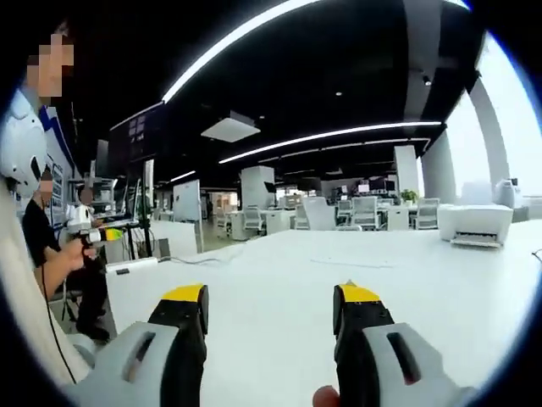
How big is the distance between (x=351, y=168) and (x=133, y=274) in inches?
221.13

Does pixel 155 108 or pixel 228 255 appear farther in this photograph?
pixel 155 108

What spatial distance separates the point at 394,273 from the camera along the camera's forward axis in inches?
14.75

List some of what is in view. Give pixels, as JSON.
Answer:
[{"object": "printer", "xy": [474, 225]}]

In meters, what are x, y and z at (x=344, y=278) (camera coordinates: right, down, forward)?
(0.195, 0.190, 0.416)

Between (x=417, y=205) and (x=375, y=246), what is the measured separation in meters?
2.768

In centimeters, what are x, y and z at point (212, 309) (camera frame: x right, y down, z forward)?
(-11.8, 21.0, 30.8)

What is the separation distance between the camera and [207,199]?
5.005 metres

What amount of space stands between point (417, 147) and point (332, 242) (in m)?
6.004

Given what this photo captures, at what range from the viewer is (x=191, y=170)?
4.767 metres

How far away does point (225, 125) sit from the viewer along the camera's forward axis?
3.207 metres

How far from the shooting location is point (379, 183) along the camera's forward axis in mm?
4849

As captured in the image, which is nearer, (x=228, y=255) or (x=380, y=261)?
(x=380, y=261)

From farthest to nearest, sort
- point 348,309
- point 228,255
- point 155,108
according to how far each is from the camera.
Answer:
point 155,108
point 228,255
point 348,309

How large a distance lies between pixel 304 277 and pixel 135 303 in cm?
43.9

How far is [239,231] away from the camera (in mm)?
4487

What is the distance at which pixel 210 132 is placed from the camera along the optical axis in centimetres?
343.5

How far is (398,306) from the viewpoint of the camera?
0.766 feet
